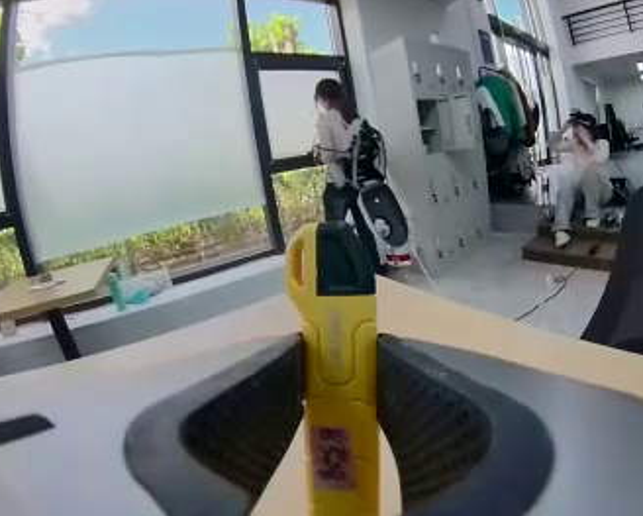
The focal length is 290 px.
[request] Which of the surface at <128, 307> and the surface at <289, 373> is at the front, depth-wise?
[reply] the surface at <289, 373>
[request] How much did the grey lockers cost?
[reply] Can't tell from the photo
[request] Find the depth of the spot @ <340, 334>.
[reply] ~0.11 meters
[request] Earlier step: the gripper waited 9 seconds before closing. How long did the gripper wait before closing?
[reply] The gripper waited 9 seconds before closing.
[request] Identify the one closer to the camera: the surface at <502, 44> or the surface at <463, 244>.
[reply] the surface at <463, 244>
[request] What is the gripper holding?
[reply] A yellow and black tool
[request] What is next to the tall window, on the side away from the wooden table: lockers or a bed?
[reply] The grey lockers are next to the tall window.
